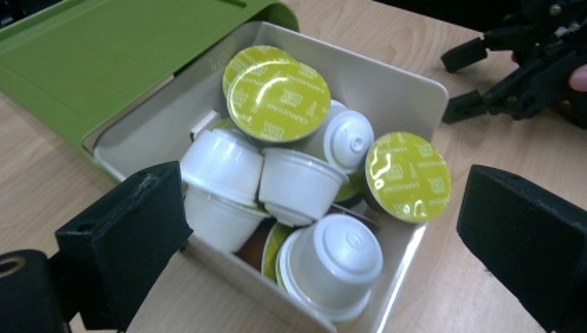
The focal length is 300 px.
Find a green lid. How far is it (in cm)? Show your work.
Location: (406, 169)
Opposite edges: (408, 133), (408, 221)
Size in pixels = 221 - 133 = 88 px
Actual size ≈ 5.1 cm
Distance from the camera = focal length · actual size / size in pixels = 300 · 5.1 / 88 = 17.4 cm
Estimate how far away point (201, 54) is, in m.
0.170
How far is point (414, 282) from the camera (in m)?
0.211
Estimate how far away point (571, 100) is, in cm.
25.1
